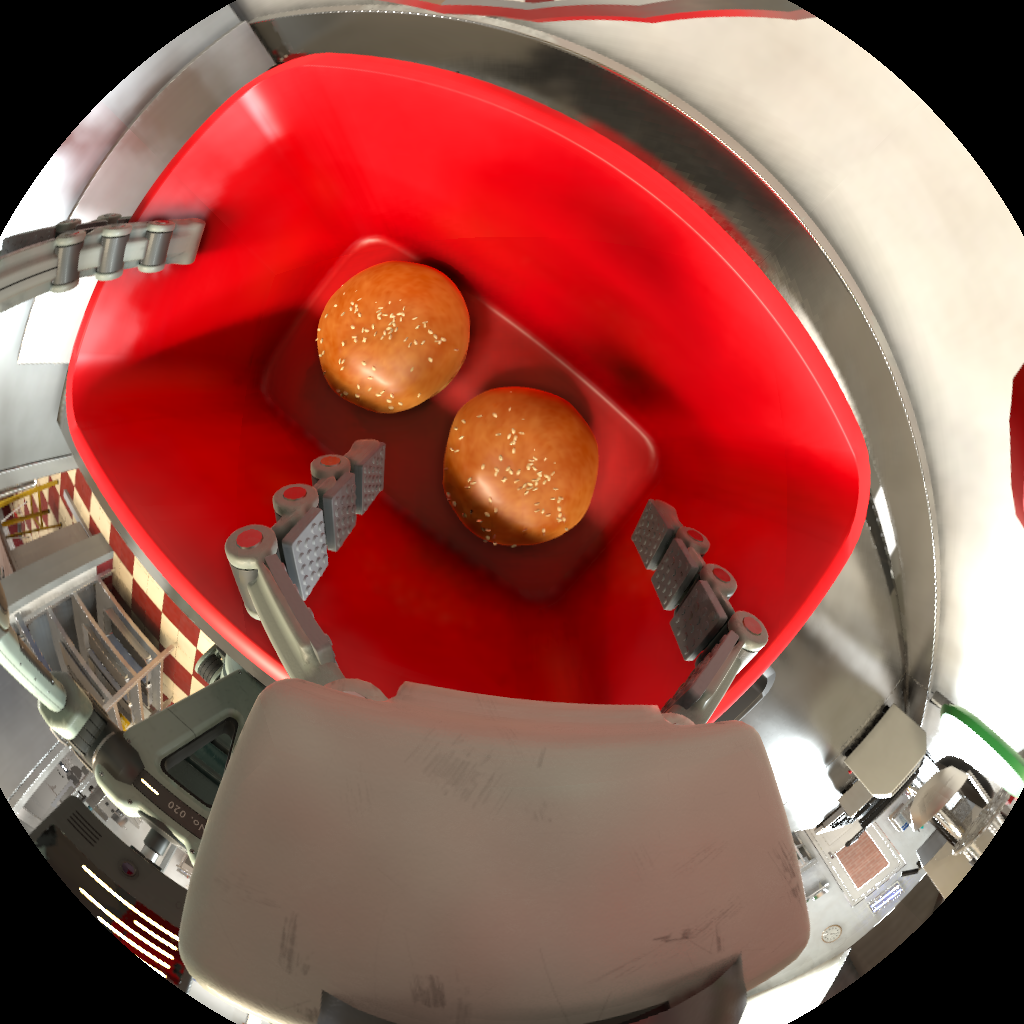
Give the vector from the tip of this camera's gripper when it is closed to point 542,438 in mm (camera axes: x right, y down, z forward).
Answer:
(15, -33, 46)

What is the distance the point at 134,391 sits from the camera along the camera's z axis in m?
0.106

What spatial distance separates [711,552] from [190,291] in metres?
0.328

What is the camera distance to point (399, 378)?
0.189 meters

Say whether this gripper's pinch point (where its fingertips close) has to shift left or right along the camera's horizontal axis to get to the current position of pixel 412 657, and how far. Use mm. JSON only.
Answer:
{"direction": "left", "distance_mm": 48}

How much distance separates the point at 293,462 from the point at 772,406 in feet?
0.881

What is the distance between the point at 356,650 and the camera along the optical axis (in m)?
0.129

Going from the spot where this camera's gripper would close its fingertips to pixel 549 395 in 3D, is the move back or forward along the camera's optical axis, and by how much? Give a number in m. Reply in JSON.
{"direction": "forward", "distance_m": 0.052}

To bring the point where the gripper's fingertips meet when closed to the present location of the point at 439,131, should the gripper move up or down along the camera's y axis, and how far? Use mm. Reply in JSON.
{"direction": "up", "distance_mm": 140}

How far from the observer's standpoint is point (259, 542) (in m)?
0.071

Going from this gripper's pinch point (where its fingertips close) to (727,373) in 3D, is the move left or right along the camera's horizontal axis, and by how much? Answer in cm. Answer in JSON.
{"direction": "right", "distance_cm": 8.9}

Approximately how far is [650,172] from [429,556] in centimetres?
23.7

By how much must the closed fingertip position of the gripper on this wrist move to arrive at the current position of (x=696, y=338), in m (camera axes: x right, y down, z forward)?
(0.073, -0.062, -0.032)

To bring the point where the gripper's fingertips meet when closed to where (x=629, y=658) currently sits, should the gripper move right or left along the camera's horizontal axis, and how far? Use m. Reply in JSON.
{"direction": "right", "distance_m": 0.061}

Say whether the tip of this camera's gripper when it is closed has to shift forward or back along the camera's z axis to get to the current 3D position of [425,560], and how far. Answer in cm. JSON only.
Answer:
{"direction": "forward", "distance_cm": 7.7}

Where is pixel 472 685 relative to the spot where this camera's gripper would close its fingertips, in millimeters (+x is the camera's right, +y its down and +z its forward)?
(-22, 95, 9)

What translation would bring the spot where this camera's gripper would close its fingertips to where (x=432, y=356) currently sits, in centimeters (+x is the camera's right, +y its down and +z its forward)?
(-4.9, -8.2, 3.8)

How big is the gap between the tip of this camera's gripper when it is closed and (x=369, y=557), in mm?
97

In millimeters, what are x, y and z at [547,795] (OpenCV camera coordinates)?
(4, 33, 32)

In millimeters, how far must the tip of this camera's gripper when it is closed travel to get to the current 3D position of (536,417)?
65
